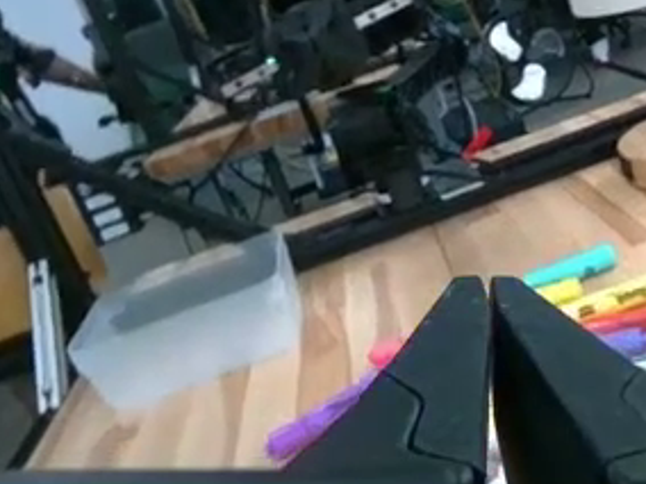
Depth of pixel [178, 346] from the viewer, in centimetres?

63.3 cm

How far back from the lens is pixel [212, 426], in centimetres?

57.7 cm

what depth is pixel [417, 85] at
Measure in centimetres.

75.3 cm

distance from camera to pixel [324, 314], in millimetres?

674 mm

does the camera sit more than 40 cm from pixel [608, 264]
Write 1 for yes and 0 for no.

1

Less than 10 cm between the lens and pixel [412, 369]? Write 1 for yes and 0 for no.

1

